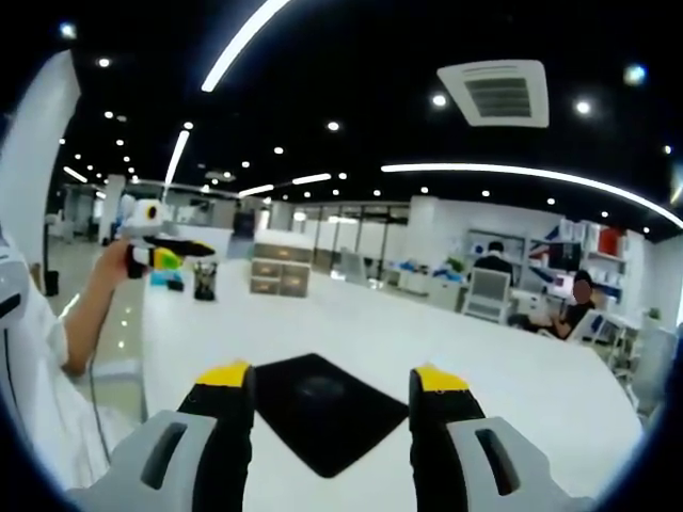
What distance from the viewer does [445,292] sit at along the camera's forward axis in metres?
2.547

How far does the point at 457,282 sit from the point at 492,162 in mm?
2283

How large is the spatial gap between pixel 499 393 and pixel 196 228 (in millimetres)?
1536

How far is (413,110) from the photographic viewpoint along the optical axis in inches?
88.84

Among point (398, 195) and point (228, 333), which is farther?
point (398, 195)

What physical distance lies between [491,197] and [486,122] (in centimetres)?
324.7

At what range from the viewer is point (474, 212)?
4451 mm

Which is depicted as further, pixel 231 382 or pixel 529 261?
pixel 529 261

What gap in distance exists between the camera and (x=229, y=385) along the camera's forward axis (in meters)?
0.085

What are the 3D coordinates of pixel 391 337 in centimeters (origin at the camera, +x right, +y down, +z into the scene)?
(16.1, 21.6, 62.5)

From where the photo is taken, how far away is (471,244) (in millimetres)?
4506

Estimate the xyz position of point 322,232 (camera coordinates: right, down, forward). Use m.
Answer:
(-0.386, -0.927, 6.481)

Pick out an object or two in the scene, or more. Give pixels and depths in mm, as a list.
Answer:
- dark pen cup [205, 283]: 665 mm
- dark mouse [316, 392]: 298 mm

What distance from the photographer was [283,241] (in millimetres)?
840

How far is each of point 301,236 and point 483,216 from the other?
4983 mm

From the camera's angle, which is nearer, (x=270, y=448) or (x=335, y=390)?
(x=270, y=448)

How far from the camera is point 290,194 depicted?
6.178m

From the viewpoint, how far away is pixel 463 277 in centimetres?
276.2
